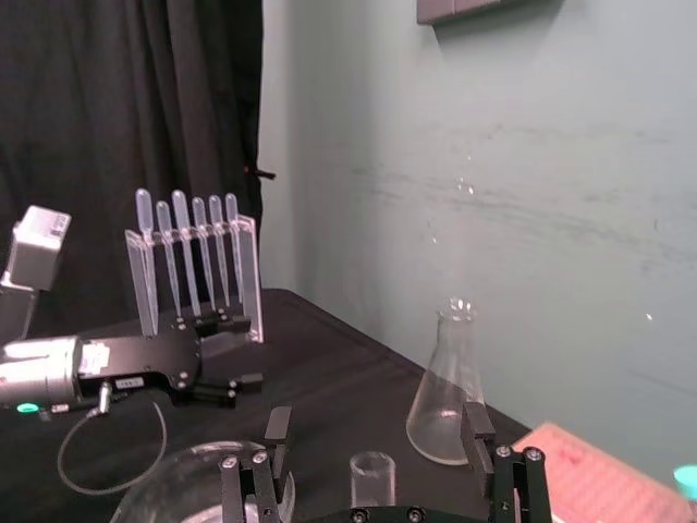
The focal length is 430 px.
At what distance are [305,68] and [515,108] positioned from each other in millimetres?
659

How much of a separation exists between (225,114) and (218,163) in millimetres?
105

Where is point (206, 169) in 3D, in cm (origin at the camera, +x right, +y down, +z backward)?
(-30.0, -20.0, -88.8)

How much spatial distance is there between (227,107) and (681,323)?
2.858ft

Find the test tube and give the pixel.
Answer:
[370, 472]

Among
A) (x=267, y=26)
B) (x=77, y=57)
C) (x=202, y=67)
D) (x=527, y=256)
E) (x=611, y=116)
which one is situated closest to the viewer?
(x=611, y=116)

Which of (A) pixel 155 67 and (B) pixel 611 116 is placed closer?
(B) pixel 611 116

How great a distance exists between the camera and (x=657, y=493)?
31.8 centimetres

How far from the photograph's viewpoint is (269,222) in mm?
1514

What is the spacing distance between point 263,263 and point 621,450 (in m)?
1.27

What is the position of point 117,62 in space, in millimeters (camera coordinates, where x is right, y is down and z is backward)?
(-525, -456, -954)

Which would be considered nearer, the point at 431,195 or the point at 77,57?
the point at 431,195

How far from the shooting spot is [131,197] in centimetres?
103.4

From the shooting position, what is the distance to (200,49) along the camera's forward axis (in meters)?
0.83

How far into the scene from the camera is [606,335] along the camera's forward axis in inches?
24.98

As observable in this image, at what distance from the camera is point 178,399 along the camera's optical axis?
1.203 ft

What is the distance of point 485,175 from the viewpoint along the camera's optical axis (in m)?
0.76

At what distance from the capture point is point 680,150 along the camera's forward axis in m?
0.52
